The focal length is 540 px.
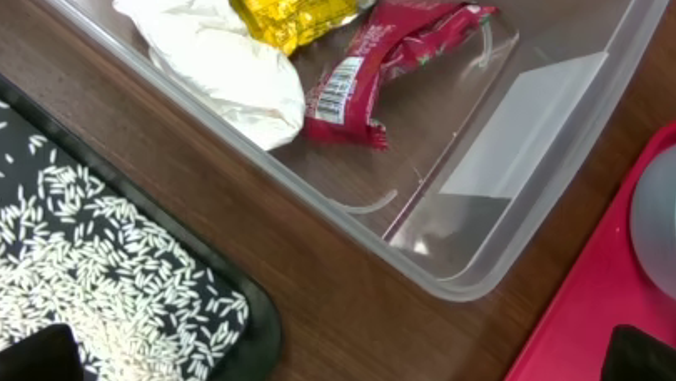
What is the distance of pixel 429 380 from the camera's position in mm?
292

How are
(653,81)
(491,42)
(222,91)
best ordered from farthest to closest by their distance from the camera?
1. (653,81)
2. (491,42)
3. (222,91)

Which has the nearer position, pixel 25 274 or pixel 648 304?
pixel 25 274

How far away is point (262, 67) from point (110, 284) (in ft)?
0.394

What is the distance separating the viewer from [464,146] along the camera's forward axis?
0.287 m

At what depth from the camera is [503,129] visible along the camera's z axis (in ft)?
0.854

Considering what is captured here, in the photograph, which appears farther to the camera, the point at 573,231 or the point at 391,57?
the point at 573,231

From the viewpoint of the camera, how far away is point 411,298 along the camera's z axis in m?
0.291

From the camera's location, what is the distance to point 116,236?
251mm

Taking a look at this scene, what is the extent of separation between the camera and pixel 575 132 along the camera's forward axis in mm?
211

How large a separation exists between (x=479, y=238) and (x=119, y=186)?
15.9 cm

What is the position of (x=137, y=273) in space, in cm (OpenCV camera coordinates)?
(-9.2, 3.8, 25.2)

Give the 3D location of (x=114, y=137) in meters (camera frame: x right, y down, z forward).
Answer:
(-0.105, -0.025, 0.255)

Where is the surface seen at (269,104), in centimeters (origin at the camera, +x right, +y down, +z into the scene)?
(-3.0, -3.8, 23.6)

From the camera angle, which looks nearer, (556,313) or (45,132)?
(45,132)

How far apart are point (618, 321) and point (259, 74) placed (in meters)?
0.254

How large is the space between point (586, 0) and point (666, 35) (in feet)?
0.422

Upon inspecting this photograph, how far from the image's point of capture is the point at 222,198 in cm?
26.7

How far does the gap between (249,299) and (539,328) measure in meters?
0.165

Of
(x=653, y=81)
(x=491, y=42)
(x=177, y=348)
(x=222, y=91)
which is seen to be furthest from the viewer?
(x=653, y=81)

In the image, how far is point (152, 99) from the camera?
0.261m

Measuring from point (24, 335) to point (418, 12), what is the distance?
0.231m

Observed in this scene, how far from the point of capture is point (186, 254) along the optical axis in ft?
0.848
